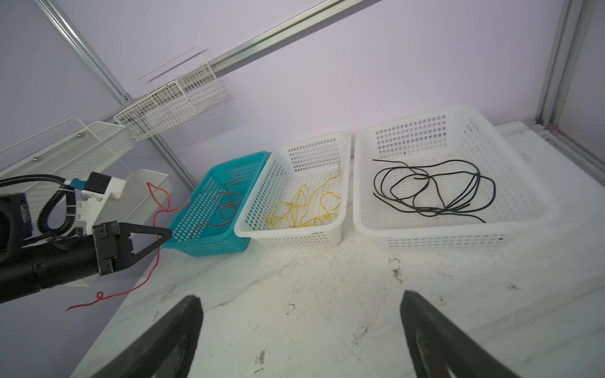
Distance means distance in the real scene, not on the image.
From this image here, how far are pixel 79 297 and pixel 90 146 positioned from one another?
1.303 ft

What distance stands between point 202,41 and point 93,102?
417 mm

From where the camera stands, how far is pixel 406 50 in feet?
1.689

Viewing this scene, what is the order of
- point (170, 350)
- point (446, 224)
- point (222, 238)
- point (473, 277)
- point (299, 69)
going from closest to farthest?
point (170, 350) < point (473, 277) < point (446, 224) < point (222, 238) < point (299, 69)

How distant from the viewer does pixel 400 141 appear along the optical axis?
580 millimetres

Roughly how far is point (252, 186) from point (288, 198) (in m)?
0.118

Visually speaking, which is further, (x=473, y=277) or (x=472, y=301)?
(x=473, y=277)

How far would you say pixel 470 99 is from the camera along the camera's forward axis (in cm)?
55.2

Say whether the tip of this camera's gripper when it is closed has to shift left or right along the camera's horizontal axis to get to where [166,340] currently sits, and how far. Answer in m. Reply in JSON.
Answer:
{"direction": "left", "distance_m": 0.044}

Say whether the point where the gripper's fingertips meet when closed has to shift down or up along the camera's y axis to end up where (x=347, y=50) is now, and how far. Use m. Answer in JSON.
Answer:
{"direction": "up", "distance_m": 0.363}

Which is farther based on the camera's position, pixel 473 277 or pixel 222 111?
pixel 222 111

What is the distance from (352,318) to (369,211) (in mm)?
190

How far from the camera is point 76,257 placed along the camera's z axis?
28.5 cm

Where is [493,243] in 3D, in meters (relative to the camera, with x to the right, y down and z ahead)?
(0.304, 0.089, 0.332)

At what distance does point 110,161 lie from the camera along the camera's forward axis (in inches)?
22.84

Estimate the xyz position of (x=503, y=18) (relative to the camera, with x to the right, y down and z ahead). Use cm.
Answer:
(43.5, -32.6, 45.2)

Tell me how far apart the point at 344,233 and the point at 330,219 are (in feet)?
0.185

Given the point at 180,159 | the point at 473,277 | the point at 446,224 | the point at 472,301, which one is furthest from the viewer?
the point at 180,159

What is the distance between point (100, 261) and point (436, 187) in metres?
0.607

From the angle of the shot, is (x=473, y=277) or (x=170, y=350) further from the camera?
(x=473, y=277)

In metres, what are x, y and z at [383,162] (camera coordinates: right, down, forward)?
(0.239, -0.055, 0.603)

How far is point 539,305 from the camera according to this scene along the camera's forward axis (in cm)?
28.9

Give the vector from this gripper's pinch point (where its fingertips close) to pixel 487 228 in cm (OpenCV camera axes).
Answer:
(25.4, 0.7, 19.0)

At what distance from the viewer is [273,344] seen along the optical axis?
1.251 feet

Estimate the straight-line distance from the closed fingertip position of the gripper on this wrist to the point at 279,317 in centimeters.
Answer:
37.4

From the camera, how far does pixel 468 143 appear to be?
1.564 feet

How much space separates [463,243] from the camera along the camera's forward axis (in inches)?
13.71
